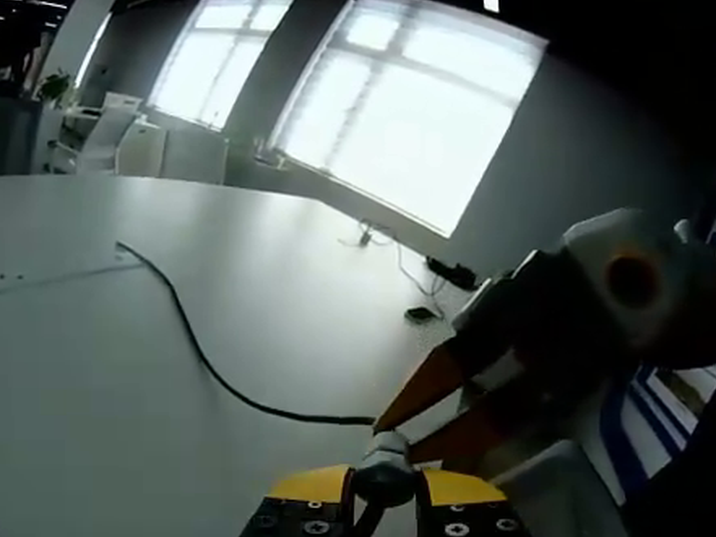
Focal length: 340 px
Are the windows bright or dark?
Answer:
Bright
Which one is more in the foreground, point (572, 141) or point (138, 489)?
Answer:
Closer: point (138, 489)
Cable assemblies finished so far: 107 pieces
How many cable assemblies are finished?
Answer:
So far, 107 pieces are finished.
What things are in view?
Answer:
In view are a white table, a dark cable, a small grey-white fitting, robot grippers, bright windows, a chair and a plant.
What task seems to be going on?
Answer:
Two grippers seem to be working a dark cable through a small grey-white fitting.
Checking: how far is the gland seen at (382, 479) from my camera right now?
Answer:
Estimated at 9.6 centimeters.
